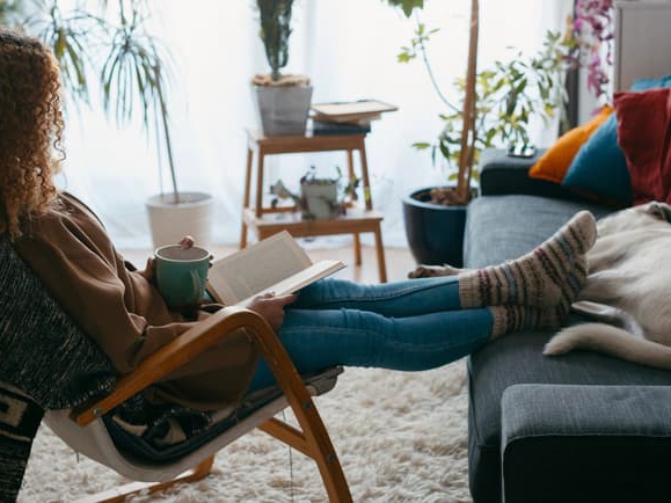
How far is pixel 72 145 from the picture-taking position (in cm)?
408

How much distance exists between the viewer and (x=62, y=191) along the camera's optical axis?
1738 mm

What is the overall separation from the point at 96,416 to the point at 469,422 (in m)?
0.66

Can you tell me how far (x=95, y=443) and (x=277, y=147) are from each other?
1.85 m

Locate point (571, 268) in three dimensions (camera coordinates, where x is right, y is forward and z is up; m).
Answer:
(0.49, 2.06, -0.03)

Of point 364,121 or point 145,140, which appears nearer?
point 364,121

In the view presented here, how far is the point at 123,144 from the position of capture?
13.4 ft

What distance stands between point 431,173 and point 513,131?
0.42m

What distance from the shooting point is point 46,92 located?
1.58 m

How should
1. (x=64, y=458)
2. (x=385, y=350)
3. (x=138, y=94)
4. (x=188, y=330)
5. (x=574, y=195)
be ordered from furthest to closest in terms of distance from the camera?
(x=138, y=94), (x=574, y=195), (x=64, y=458), (x=385, y=350), (x=188, y=330)

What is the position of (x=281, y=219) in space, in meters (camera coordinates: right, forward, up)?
(-0.18, 3.37, 0.11)

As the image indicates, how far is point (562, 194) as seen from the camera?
3.02 m

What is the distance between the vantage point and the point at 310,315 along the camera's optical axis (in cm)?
191

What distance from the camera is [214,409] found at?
5.63ft

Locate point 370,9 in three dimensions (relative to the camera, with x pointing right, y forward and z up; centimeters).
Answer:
(14, 389, 94)

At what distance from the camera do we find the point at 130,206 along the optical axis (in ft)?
13.7

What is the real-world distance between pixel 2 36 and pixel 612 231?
1489 mm

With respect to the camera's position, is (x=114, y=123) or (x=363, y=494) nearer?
(x=363, y=494)

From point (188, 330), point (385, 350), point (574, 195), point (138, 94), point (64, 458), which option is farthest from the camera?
point (138, 94)

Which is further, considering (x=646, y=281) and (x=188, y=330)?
(x=646, y=281)

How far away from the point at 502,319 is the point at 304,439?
455 mm

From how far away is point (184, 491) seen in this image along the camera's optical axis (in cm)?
218

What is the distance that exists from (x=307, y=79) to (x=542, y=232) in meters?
1.14
